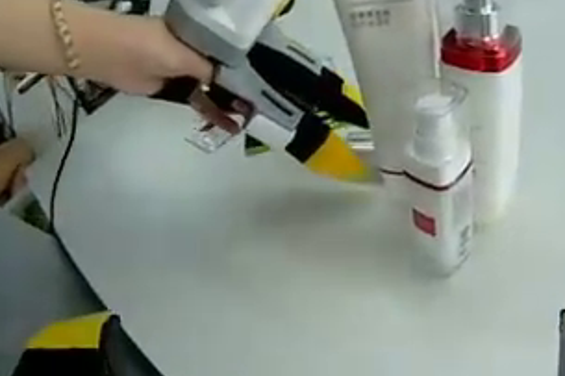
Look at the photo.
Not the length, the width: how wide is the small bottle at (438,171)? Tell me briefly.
It measures about 33mm.
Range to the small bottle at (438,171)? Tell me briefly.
Approximately 173mm.
